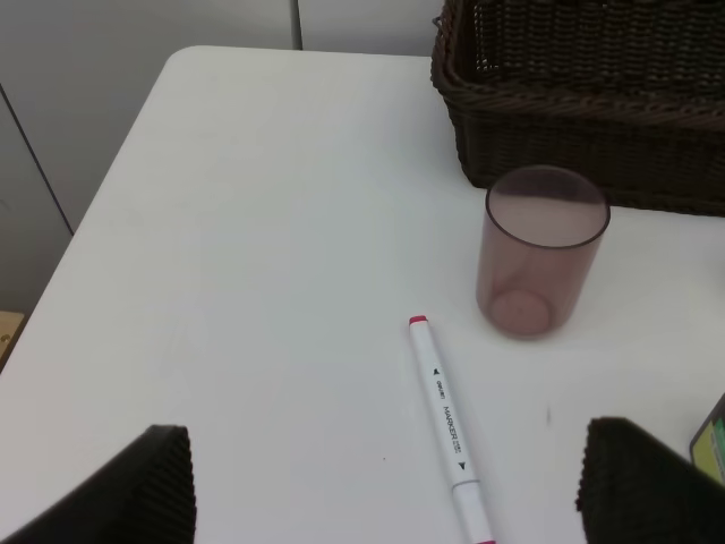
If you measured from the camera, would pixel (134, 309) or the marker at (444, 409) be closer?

marker at (444, 409)

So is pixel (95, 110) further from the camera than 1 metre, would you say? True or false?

false

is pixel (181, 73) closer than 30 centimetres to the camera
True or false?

false

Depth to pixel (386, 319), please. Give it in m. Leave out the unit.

0.419

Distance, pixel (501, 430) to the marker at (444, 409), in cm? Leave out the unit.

3.3

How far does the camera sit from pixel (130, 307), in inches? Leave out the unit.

16.9

